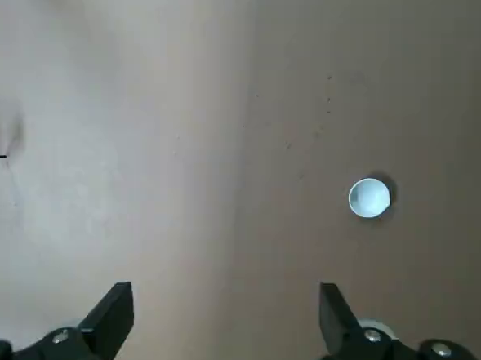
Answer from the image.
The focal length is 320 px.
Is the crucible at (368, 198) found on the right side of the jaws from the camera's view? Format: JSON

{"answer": true}

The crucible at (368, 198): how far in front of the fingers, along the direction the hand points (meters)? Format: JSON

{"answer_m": 0.378}

